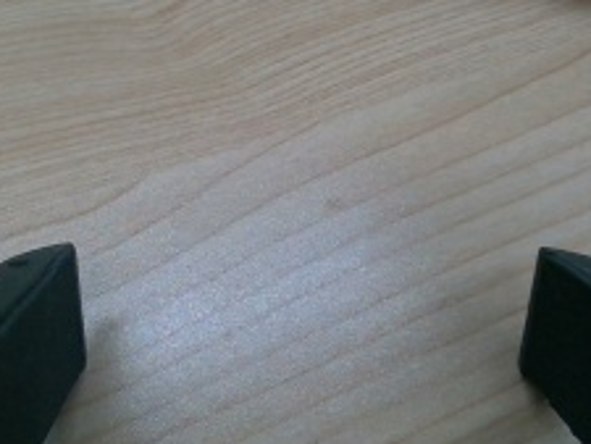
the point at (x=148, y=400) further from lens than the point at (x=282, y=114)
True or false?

false

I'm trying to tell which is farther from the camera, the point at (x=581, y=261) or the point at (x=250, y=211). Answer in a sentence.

In this photo, of the point at (x=581, y=261) and the point at (x=250, y=211), the more distant one is the point at (x=250, y=211).

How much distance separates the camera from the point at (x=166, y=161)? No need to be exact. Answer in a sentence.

From where the picture was taken, the point at (x=166, y=161) is about 0.12 m away.

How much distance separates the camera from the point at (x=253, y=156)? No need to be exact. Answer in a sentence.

Along the camera's viewing axis, the point at (x=253, y=156) is 0.13 m out.

